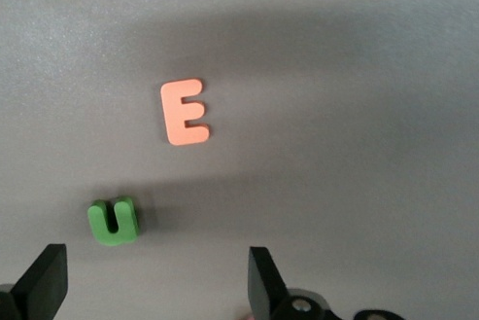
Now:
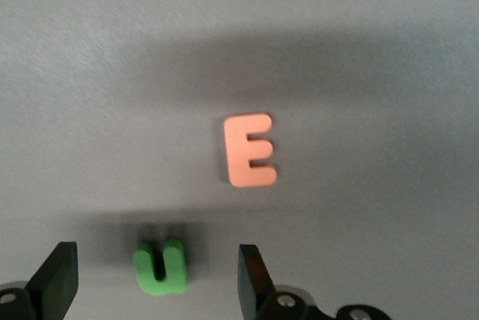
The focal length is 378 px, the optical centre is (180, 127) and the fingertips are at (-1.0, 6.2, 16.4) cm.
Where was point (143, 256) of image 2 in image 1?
[96, 211]
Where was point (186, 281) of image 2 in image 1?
[136, 232]
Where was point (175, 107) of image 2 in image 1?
[118, 77]
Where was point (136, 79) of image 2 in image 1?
[88, 55]
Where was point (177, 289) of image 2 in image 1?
[129, 239]
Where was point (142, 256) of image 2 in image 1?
[95, 211]
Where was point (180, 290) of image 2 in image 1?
[131, 240]
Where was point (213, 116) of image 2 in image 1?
[151, 83]
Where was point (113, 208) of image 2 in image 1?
[70, 173]
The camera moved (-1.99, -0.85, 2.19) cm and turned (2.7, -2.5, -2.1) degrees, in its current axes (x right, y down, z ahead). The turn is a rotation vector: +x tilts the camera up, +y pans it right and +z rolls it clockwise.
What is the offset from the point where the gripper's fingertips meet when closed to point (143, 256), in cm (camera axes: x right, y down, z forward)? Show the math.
Match in image 1: (96, 211)
Lens distortion: small
Corrected for the turn = (96, 211) rotated by (-2.7, 2.5, 2.1) degrees = (109, 226)
Disparity in x = 109 − 143 = -34 px
Pixels from centre = 109 − 180 = -71 px
Depth = (focal length × move right − pixels from centre × move ahead) / disparity = (378 × (-1.99) − (-71) × 2.19) / (-34) = (-752.22 − (-155.49)) / (-34) = -596.73 / (-34) = 17.6 cm
Right of the camera = (x − centre x) × depth / focal length = (143 − 180) × 17.6 / 378 = -1.7 cm
Down from the camera = (y − centre y) × depth / focal length = (256 − 127) × 17.6 / 378 = 6.0 cm
Offset = (right, down, depth) − fingertips = (-1.7, 6.0, 17.6) − (-1.0, 6.2, 16.4) = (-0.7, -0.2, 1.2) cm
Between the fingers? maybe
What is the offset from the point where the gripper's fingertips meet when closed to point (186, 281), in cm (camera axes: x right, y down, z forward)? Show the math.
Match in image 1: (136, 232)
Lens distortion: small
Corrected for the turn = (136, 232) rotated by (-2.7, 2.5, 2.1) degrees = (148, 250)
Disparity in x = 148 − 186 = -38 px
Pixels from centre = 148 − 180 = -32 px
Depth = (focal length × move right − pixels from centre × move ahead) / disparity = (378 × (-1.99) − (-32) × 2.19) / (-38) = (-752.22 − (-70.08)) / (-38) = -682.14 / (-38) = 18.0 cm
Right of the camera = (x − centre x) × depth / focal length = (186 − 180) × 18.0 / 378 = 0.3 cm
Down from the camera = (y − centre y) × depth / focal length = (281 − 127) × 18.0 / 378 = 7.3 cm
Offset = (right, down, depth) − fingertips = (0.3, 7.3, 18.0) − (-1.0, 6.2, 16.4) = (1.3, 1.1, 1.6) cm
Between the fingers? maybe
